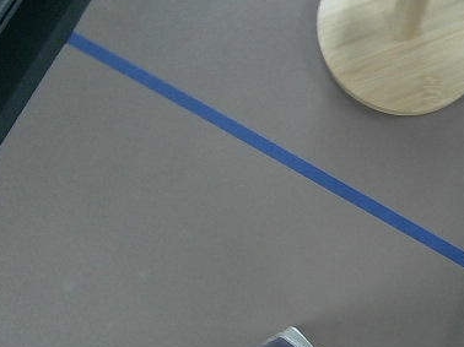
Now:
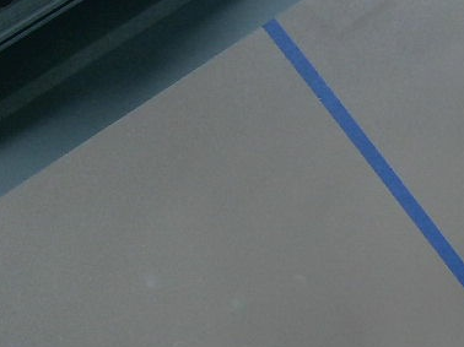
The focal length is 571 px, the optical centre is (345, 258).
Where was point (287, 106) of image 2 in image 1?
[114, 99]
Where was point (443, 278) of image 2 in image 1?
[300, 184]
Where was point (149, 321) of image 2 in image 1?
[80, 316]
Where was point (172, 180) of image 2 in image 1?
[49, 200]
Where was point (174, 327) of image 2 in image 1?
[103, 313]
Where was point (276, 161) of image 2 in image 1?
[125, 148]
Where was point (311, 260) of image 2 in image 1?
[187, 215]
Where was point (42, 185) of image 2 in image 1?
out of view
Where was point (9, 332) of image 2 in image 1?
out of view
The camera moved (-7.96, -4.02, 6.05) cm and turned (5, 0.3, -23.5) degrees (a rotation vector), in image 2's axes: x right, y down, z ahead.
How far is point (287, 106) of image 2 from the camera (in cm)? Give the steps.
Match in image 1: (114, 99)
Lens distortion: small
Without the rotation = (114, 99) rotated by (-5, -0.3, 23.5) degrees = (187, 73)
Disparity in x = 187 - 287 = -100 px
Pixels from centre = 187 - 345 = -158 px
Depth = (focal length · move right - pixels from centre · move ahead) / disparity = (571 · (-7.96) - (-158) · 6.05) / (-100) = (-4545.16 - (-955.9)) / (-100) = -3589.26 / (-100) = 35.9 cm
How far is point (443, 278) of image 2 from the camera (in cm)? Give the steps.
Match in image 1: (300, 184)
Lens distortion: small
Without the rotation = (300, 184) rotated by (-5, -0.3, 23.5) degrees = (320, 221)
Disparity in x = 320 - 443 = -123 px
Pixels from centre = 320 - 345 = -25 px
Depth = (focal length · move right - pixels from centre · move ahead) / disparity = (571 · (-7.96) - (-25) · 6.05) / (-123) = (-4545.16 - (-151.25)) / (-123) = -4393.91 / (-123) = 35.7 cm
